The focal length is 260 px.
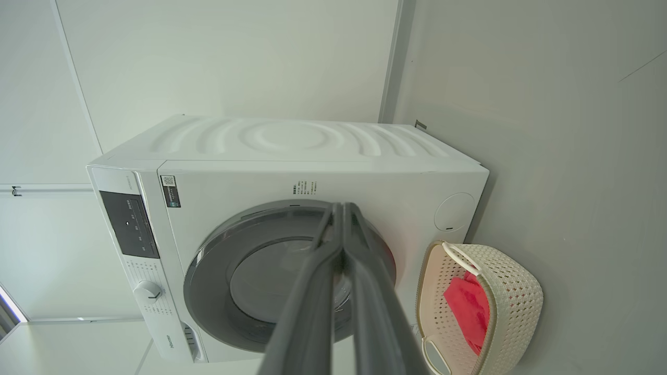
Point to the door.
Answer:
(270,282)

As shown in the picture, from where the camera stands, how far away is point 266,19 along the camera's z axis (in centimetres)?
72.4
